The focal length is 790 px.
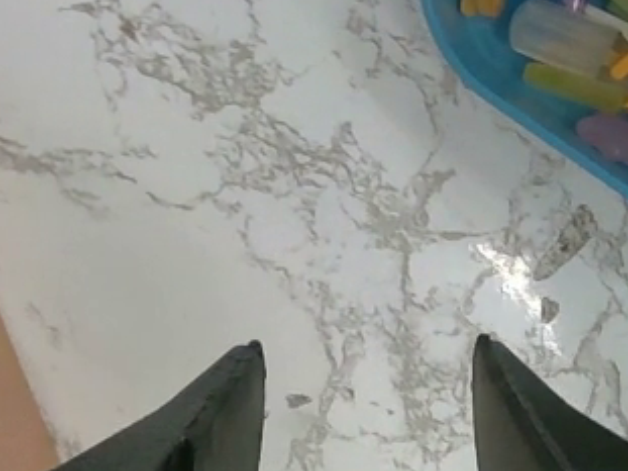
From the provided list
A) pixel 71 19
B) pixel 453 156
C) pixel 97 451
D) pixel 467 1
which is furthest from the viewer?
pixel 71 19

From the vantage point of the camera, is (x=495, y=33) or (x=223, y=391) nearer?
(x=223, y=391)

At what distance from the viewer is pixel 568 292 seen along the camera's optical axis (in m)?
0.235

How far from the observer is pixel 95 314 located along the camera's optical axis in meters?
0.293

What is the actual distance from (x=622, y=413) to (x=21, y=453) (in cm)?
21.5

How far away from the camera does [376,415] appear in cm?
26.6

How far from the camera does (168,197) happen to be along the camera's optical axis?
10.69 inches

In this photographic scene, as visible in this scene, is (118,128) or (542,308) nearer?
(542,308)

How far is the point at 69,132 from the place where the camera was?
27.8cm

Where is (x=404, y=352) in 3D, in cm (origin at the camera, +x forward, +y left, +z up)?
(25.7, -3.0, -3.8)

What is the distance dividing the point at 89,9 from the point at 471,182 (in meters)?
0.135

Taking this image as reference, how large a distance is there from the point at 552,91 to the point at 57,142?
0.551 feet

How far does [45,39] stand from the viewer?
0.272 m

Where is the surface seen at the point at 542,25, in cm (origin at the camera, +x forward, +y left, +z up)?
(20.3, -5.9, 5.4)

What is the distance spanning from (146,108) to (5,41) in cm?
5.6

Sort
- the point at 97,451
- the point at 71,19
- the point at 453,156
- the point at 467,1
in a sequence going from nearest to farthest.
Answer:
the point at 97,451
the point at 467,1
the point at 453,156
the point at 71,19

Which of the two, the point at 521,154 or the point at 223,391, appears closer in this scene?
the point at 223,391

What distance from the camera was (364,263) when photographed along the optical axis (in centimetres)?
25.4

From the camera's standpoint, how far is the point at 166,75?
26.1 cm

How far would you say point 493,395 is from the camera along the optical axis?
119mm

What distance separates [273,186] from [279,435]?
3.52 inches

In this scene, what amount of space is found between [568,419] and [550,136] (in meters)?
0.099

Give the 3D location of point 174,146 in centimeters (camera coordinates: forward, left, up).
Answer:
(26.6, 4.5, 2.9)
